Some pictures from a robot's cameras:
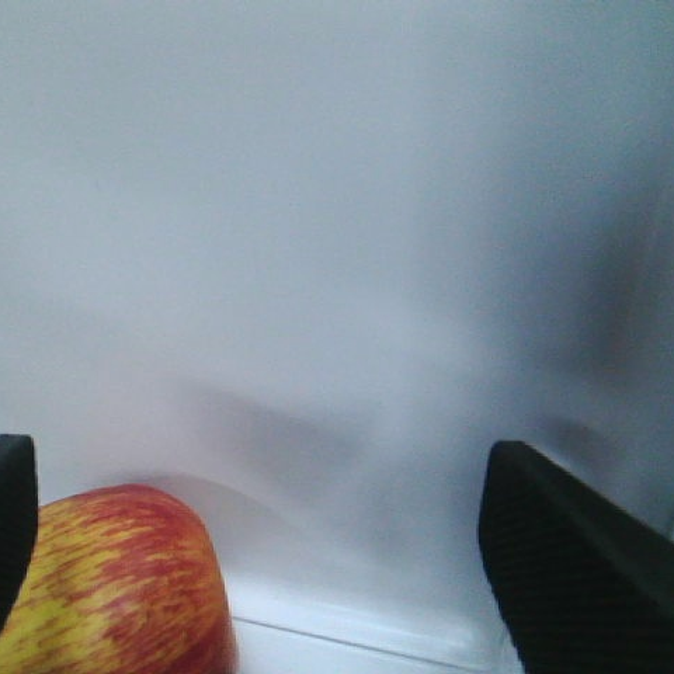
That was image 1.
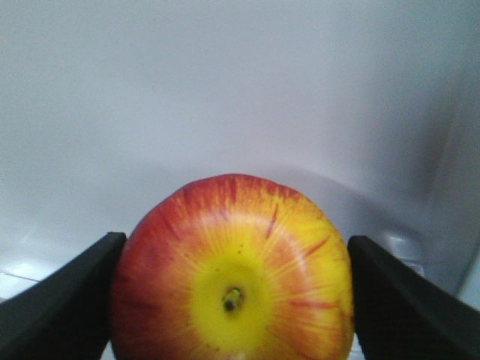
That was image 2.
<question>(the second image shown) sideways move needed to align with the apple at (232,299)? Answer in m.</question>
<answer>left: 0.002 meters</answer>
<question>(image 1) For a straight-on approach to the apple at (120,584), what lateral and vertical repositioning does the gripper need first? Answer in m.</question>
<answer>left: 0.031 meters and down: 0.037 meters</answer>
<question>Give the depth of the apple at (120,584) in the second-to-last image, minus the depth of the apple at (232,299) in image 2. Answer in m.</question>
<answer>0.057 meters</answer>
